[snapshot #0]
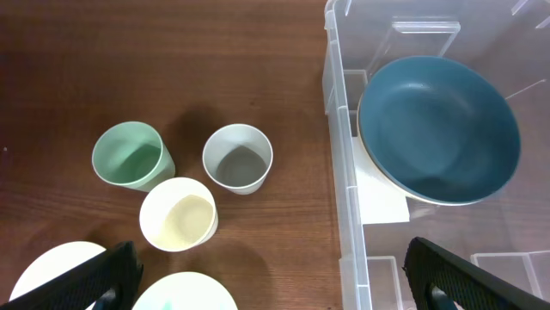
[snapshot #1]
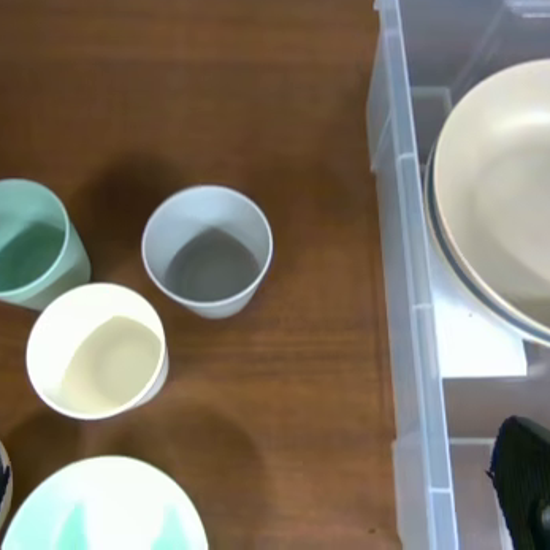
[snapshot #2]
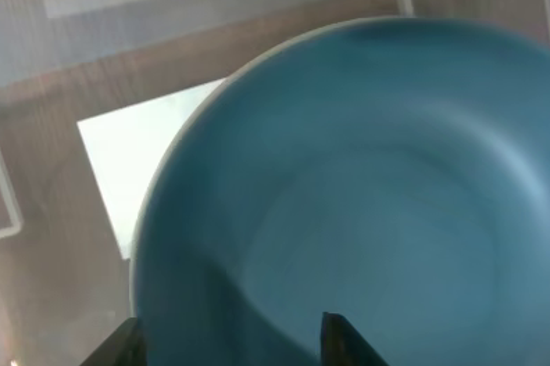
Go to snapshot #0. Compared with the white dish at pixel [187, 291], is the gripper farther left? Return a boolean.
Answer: False
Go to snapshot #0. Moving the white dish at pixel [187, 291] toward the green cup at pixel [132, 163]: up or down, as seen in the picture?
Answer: Up.
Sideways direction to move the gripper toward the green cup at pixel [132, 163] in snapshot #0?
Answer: Left.
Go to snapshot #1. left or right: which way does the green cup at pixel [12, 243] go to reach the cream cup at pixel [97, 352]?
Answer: Right.
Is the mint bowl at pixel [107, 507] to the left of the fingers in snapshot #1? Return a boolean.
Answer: True
